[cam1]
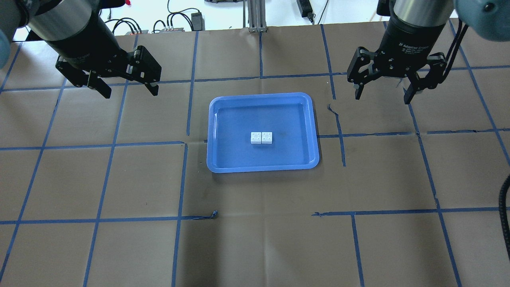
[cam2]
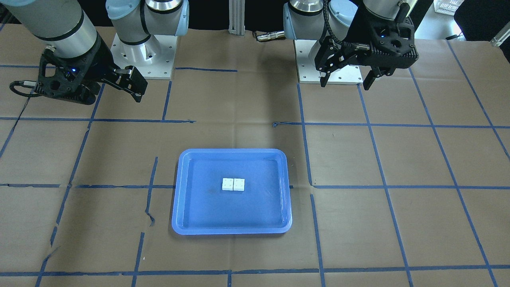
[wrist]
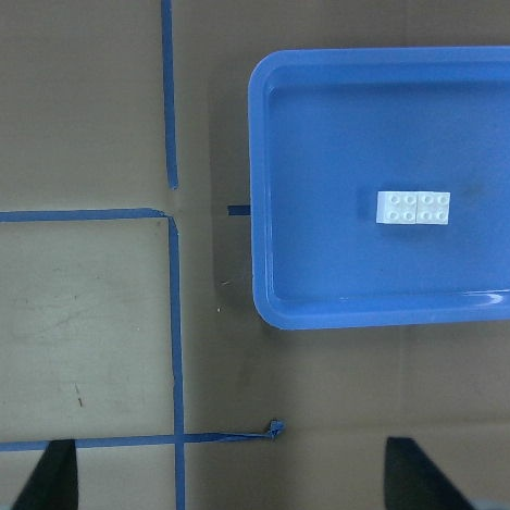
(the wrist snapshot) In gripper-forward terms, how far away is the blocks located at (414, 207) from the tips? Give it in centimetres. 35.0 centimeters.
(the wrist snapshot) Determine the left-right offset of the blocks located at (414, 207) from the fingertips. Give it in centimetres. 20.3 centimeters to the right.
